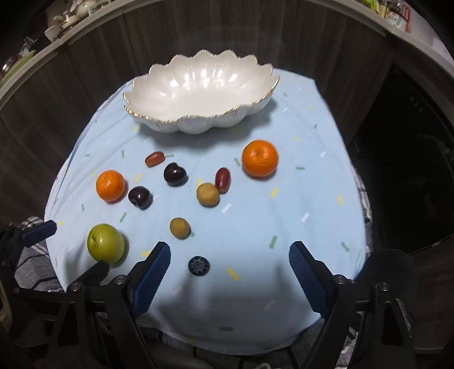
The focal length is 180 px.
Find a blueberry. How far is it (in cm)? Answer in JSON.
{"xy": [199, 265], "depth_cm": 16.8}
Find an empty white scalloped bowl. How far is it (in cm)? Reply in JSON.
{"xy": [199, 85], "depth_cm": 34.0}
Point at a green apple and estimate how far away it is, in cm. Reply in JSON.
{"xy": [105, 243], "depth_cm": 15.0}
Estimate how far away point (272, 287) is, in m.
0.164
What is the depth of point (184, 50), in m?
0.459
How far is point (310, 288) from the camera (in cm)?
7.6
